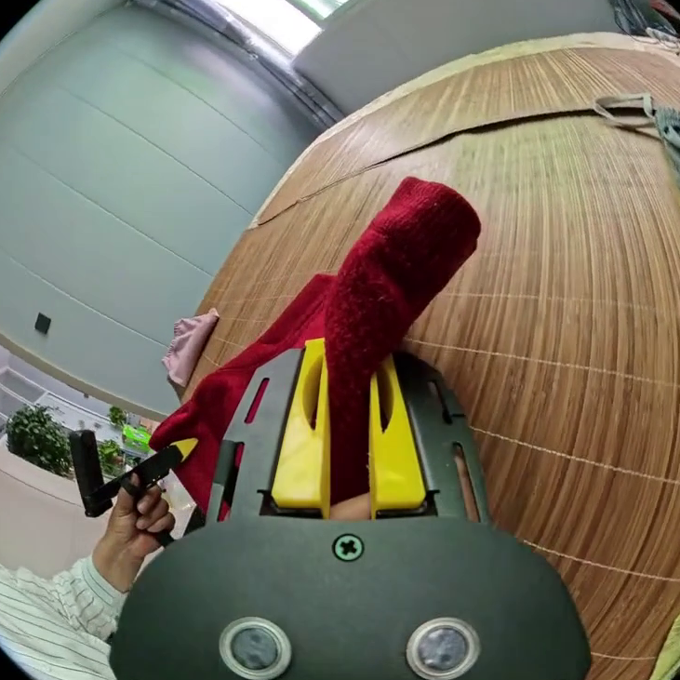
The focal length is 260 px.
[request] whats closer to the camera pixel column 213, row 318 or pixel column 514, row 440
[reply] The nearer one is pixel column 514, row 440.
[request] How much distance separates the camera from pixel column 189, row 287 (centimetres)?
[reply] Approximately 164.0 centimetres.
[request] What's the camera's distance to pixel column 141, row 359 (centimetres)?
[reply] Around 148.0 centimetres.
